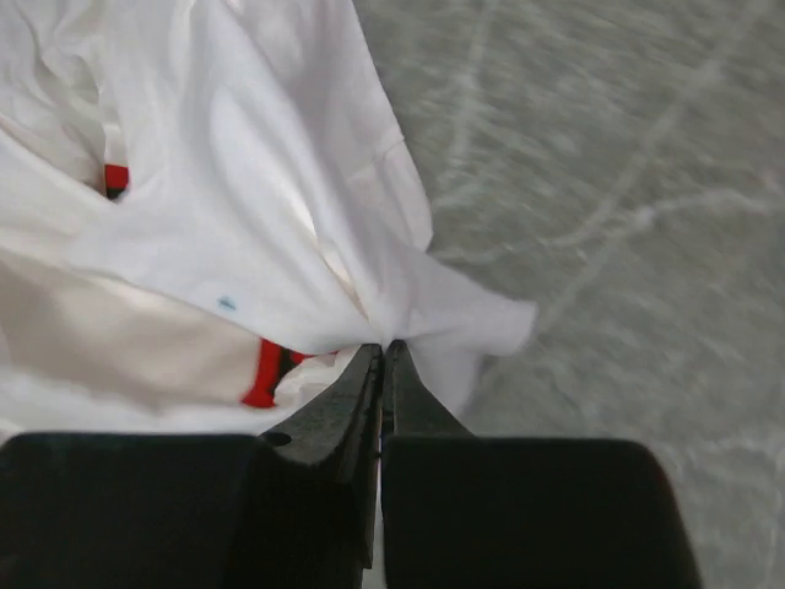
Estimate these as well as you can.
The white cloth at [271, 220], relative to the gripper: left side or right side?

Left

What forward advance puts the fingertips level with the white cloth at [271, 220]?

65 millimeters

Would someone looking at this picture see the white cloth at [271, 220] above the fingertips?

Yes

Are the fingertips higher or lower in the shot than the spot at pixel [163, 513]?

Higher

